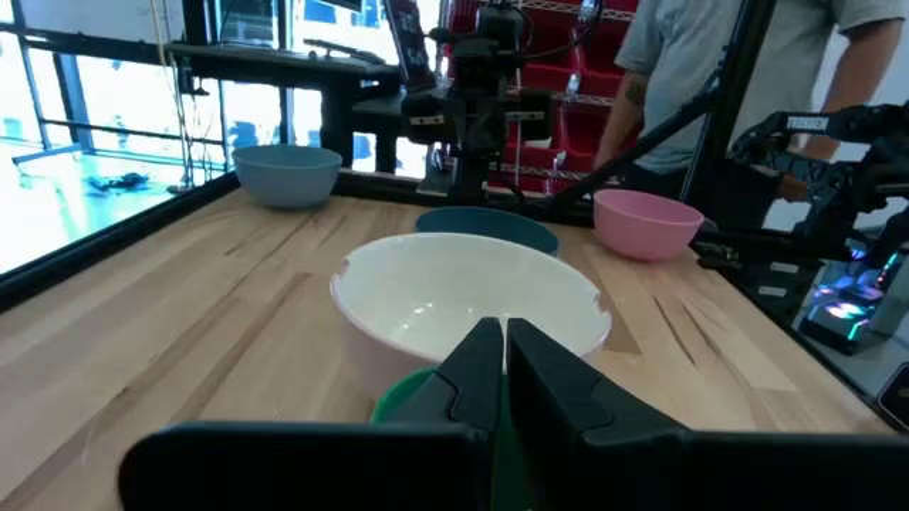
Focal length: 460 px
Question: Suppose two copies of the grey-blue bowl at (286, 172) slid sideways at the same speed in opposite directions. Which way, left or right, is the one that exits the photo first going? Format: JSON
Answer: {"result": "left"}

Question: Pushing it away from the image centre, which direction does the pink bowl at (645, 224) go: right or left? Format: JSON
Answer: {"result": "right"}

